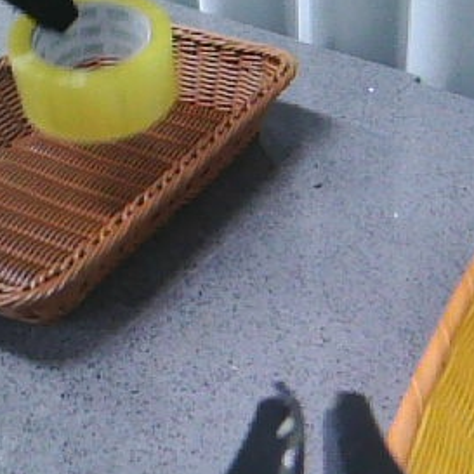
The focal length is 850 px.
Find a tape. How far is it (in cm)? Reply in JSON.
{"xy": [96, 82], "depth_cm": 56.0}
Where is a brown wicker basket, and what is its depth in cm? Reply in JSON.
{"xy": [4, 216], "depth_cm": 64.7}
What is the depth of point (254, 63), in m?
0.72
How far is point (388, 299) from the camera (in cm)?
58.2
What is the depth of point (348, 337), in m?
0.56
